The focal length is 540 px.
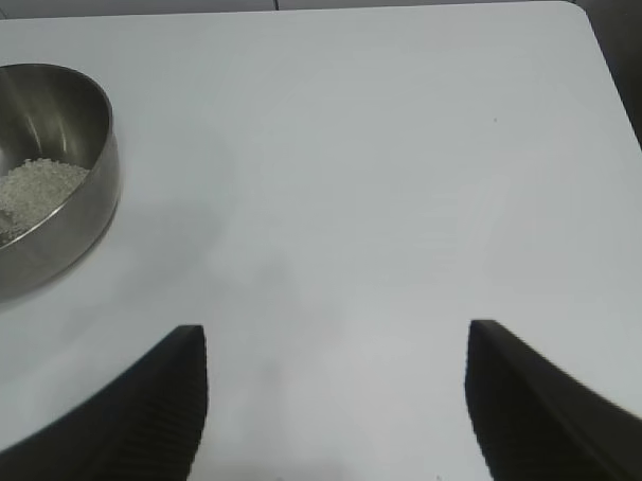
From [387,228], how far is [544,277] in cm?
11.7

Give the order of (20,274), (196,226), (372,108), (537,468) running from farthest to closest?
1. (372,108)
2. (196,226)
3. (20,274)
4. (537,468)

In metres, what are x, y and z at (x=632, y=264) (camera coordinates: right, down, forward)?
(0.223, 0.017, 0.390)

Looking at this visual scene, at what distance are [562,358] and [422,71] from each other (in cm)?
32.3

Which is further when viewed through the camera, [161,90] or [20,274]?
[161,90]

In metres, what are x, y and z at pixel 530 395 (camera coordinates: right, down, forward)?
(0.034, 0.025, 0.090)

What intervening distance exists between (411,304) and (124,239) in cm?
22.2

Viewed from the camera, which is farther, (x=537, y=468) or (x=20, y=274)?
(x=20, y=274)

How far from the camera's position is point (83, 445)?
75 millimetres

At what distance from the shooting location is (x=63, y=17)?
64.2 cm

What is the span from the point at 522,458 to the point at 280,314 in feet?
0.943

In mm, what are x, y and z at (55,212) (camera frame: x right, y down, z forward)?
(-162, -17, 336)

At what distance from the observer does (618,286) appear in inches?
14.93

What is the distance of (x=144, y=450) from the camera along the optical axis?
0.087m

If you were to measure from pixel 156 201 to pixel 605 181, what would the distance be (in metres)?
0.366

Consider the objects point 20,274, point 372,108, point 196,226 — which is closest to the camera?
point 20,274

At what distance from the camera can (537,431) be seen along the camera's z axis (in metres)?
0.087

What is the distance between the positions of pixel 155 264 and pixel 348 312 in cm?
14.8

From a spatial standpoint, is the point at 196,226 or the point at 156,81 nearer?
the point at 196,226

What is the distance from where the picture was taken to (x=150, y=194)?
451 mm

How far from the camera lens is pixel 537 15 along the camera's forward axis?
1.996 feet

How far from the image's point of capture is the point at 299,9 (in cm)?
65.4

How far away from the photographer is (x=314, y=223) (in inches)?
16.76
